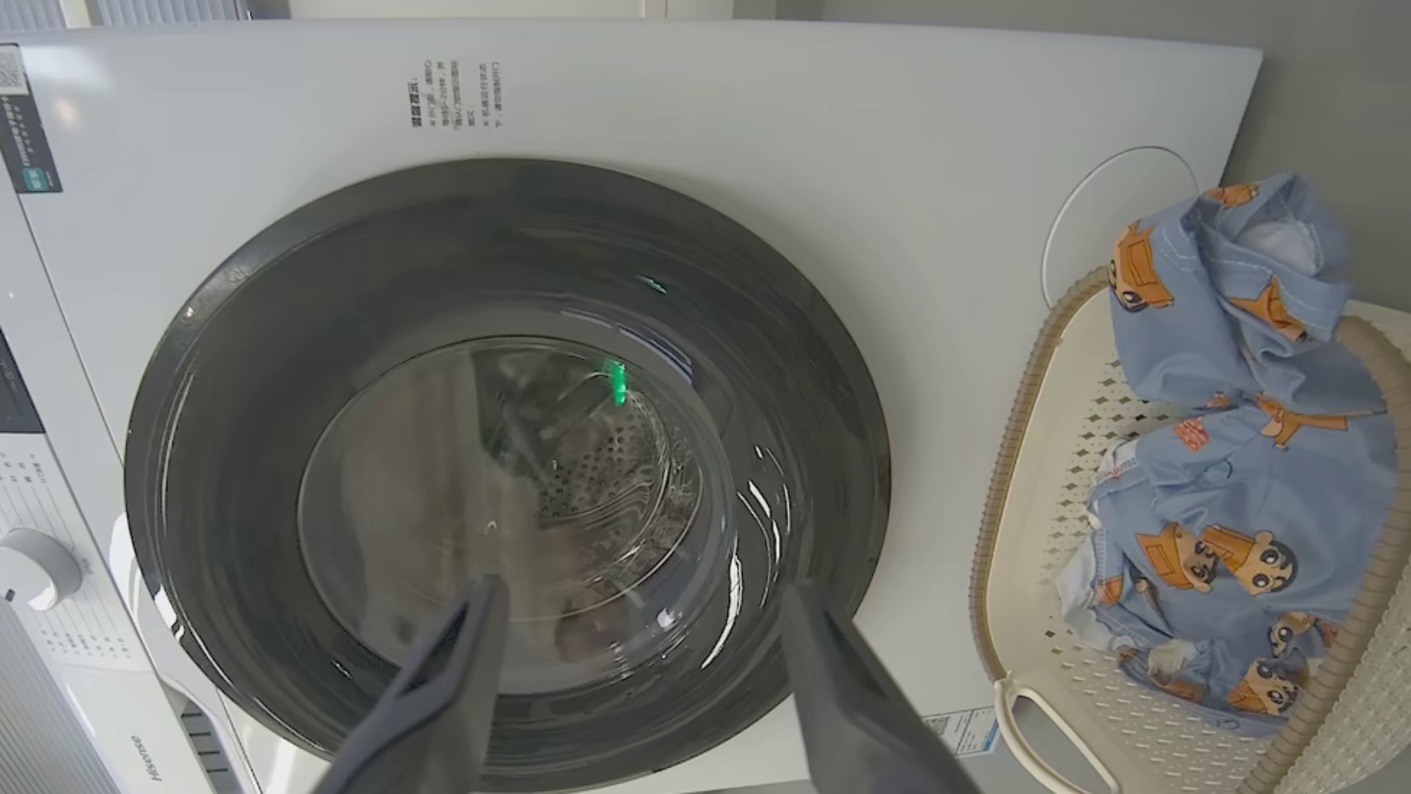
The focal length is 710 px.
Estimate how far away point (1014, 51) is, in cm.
36.7
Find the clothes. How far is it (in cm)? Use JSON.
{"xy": [1246, 512], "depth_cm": 35.8}
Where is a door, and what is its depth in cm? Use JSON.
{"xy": [511, 470], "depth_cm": 49.5}
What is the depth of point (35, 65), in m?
0.313
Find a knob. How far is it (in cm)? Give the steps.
Position in the image: (33, 566)
Edges: (7, 534), (56, 604)
Size in pixels = √((56 − 7)² + (604 − 534)²) = 85 px
Real size ≈ 5.1 cm
Distance = focal length × real size ÷ size in pixels = 710 × 5.1 ÷ 85 = 42.6 cm
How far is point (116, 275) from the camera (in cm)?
36.3
